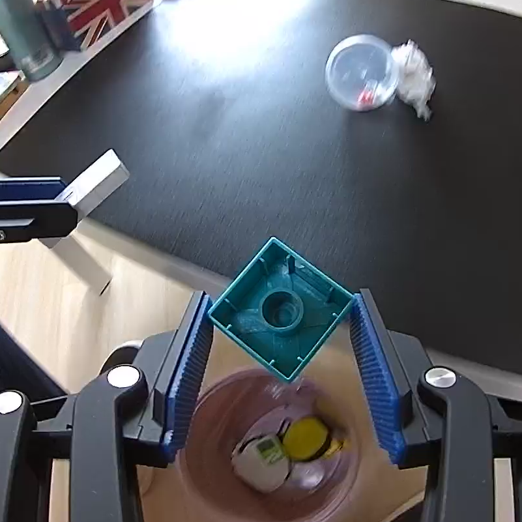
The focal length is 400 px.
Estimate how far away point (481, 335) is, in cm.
20.2
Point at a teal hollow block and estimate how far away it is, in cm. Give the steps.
Pixel: (280, 309)
Endpoints: (238, 275), (323, 342)
Size in pixels = √((323 - 238)² + (342 - 275)²) = 108 px
Real size ≈ 3.1 cm
Depth = focal length · real size / size in pixels = 400 · 3.1 / 108 = 11.5 cm
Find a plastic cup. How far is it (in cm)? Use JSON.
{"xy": [360, 68], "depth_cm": 30.7}
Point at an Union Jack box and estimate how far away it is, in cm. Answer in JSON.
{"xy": [81, 12], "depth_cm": 46.6}
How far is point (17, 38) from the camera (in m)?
0.422
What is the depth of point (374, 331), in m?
0.097
